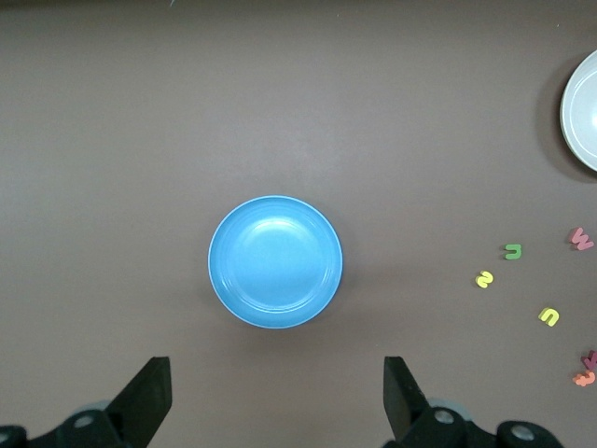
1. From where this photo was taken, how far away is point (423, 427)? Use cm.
10.0
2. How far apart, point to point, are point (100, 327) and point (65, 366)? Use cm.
8.5
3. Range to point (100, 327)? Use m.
0.561
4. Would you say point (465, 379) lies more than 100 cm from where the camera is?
No
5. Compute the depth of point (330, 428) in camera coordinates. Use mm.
572
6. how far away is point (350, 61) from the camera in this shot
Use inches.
21.2
